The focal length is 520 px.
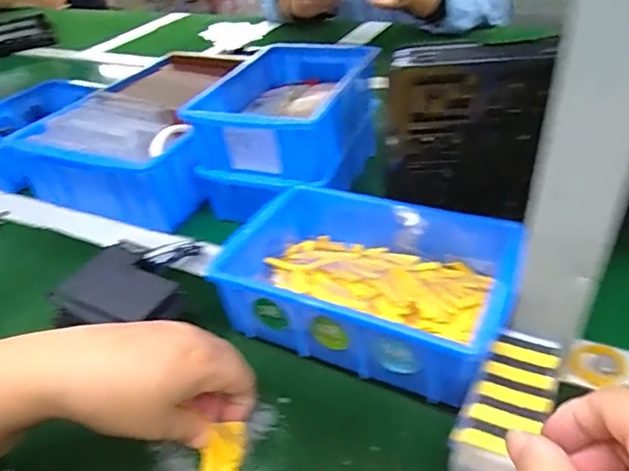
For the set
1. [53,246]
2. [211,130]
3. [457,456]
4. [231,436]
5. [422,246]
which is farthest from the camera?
[53,246]

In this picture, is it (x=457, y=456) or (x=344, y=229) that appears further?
(x=344, y=229)

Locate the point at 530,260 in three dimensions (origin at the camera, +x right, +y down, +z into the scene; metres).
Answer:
(0.124, 0.014, 0.297)

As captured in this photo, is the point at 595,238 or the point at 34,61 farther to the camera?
the point at 34,61

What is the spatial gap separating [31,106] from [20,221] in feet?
0.740

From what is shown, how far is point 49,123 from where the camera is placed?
0.572m

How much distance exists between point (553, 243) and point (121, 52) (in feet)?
3.513

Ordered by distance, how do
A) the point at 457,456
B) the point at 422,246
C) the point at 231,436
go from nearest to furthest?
the point at 457,456 → the point at 231,436 → the point at 422,246

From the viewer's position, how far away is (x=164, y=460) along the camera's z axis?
323 millimetres

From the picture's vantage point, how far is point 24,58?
111.4 centimetres

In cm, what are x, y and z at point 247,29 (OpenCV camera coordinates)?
(-14.7, -45.5, 114.5)

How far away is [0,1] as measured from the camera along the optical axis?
1575mm

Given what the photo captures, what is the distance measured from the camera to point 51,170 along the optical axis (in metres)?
0.552

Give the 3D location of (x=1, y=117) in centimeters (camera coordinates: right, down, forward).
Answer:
(-42.4, -16.1, 70.2)

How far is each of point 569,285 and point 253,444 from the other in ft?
0.698

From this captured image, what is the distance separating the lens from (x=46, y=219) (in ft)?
1.857

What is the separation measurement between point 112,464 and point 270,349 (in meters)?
0.128

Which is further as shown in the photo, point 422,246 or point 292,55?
point 292,55

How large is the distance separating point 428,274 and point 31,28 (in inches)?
49.69

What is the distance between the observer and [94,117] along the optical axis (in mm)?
584

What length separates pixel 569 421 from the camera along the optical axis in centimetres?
20.3

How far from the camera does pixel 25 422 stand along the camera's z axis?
0.256 m
